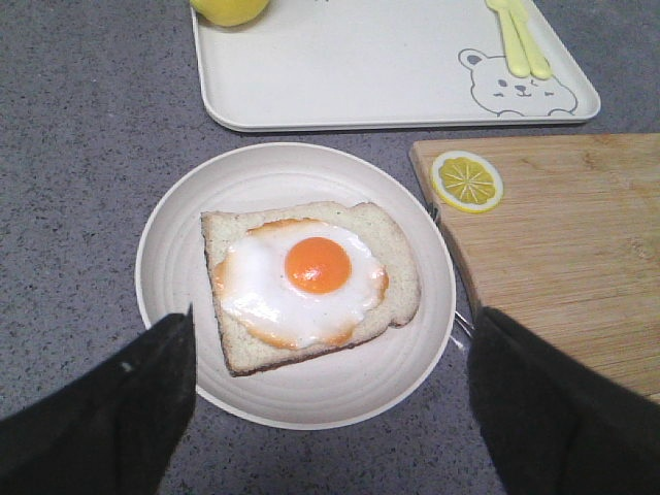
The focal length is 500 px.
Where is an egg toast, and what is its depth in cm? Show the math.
Pixel: (309, 279)
Edges: (212, 296), (413, 260)
Size in the image = √((413 - 212)² + (296 - 260)²) = 204 px
True size ≈ 13.3 cm
Depth = focal length × true size / size in the image = 500 × 13.3 / 204 = 32.6 cm
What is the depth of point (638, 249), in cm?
39.1
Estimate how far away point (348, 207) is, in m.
0.364
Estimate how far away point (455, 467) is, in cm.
29.0
